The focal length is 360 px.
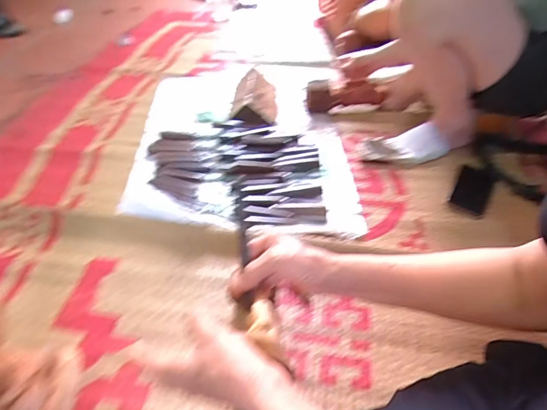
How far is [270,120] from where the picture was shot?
92.5 centimetres

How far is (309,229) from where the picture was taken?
68.2cm

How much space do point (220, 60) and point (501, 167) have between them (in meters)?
0.853

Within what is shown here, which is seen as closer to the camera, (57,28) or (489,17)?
(489,17)

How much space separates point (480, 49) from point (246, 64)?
2.363ft

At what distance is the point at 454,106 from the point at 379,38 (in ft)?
1.811

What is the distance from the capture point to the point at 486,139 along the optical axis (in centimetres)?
88.6

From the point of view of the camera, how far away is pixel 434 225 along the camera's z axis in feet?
2.323

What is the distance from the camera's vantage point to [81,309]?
585 millimetres

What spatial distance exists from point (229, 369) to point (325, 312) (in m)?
0.313

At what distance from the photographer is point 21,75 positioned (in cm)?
112.5

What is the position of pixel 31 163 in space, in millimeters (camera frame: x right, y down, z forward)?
(-536, -92, 806)

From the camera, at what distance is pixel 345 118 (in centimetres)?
96.9

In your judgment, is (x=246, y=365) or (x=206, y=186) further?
(x=206, y=186)

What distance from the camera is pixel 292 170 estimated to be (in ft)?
2.630

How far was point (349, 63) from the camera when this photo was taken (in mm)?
952

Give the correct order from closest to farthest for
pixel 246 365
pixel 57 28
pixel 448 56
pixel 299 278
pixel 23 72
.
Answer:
pixel 246 365 → pixel 299 278 → pixel 448 56 → pixel 23 72 → pixel 57 28

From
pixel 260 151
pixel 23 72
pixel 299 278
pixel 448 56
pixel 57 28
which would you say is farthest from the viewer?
pixel 57 28

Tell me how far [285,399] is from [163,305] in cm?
35.8

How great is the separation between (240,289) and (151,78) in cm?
82.0

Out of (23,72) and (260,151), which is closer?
(260,151)

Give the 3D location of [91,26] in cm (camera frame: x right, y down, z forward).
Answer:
(-66.6, -65.4, 133.4)

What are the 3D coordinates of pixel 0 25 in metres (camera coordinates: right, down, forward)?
(-0.901, -0.591, 1.203)
